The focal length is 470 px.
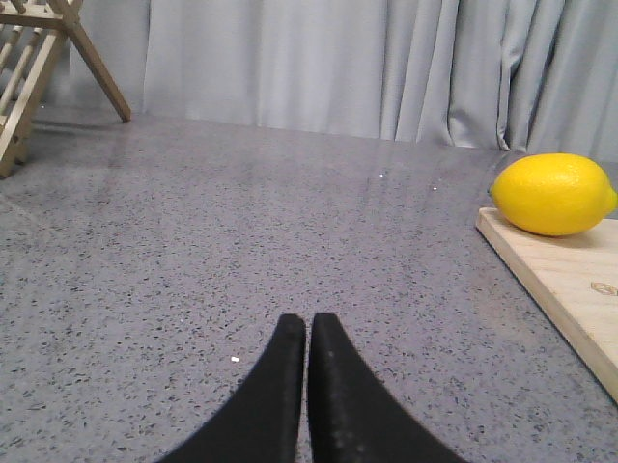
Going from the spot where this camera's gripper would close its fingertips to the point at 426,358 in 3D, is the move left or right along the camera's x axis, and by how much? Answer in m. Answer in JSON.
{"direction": "right", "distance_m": 0.064}

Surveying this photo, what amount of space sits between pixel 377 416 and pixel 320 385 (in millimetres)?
20

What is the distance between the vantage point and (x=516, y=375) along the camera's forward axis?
25.5cm

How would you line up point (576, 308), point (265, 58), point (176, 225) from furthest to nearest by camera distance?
point (265, 58)
point (176, 225)
point (576, 308)

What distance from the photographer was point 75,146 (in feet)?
1.876

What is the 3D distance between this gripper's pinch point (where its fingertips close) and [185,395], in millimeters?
129

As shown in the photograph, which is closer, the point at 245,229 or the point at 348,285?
the point at 348,285

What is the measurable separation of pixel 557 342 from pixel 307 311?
5.90 inches

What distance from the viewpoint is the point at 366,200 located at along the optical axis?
0.492 m

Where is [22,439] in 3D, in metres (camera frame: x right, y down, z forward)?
(-0.114, 0.090, 0.191)

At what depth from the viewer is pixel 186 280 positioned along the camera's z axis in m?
0.312

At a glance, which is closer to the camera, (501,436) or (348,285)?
(501,436)

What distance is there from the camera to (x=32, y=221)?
0.372 m

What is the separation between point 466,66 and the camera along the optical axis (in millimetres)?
723

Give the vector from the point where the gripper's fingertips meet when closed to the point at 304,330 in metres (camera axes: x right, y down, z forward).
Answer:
(-0.001, -0.007, -0.010)

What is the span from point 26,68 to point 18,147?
0.320ft

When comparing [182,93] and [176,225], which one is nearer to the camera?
[176,225]

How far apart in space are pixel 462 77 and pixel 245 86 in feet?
1.097

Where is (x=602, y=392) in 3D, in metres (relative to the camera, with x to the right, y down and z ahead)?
(0.151, 0.093, 0.249)

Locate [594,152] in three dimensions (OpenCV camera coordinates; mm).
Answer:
(466, -97, 787)

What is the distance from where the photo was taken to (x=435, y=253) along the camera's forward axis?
386 millimetres

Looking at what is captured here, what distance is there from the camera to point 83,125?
65.9 cm

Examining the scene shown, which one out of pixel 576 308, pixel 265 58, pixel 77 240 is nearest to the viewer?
pixel 576 308

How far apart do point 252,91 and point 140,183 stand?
33.8 cm

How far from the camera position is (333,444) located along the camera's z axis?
0.068 metres

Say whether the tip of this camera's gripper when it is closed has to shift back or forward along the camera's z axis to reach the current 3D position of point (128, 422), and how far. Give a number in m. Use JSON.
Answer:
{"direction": "forward", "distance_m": 0.087}

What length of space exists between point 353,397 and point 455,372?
19.6cm
